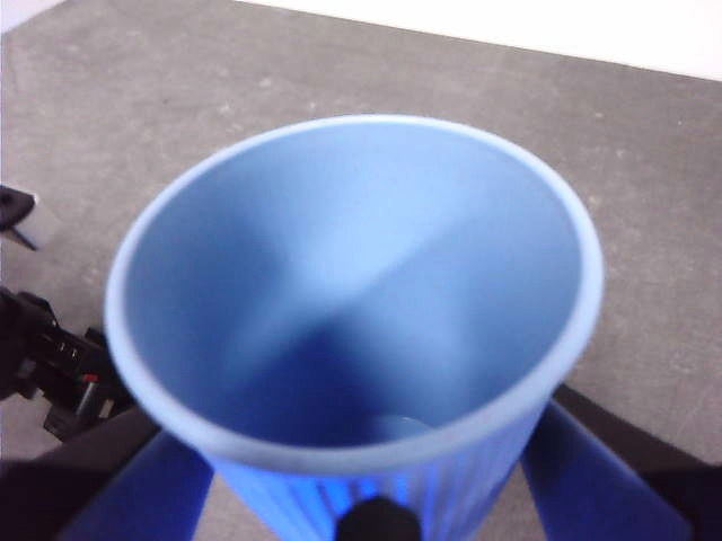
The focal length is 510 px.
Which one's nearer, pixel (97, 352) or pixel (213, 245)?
pixel (213, 245)
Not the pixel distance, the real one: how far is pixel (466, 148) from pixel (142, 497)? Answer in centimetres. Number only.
7.8
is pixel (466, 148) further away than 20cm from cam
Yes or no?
No
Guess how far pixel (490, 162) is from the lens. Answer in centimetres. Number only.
9.6
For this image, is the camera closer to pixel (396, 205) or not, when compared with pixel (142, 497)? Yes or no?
No
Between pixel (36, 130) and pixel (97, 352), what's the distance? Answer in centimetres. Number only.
40.1
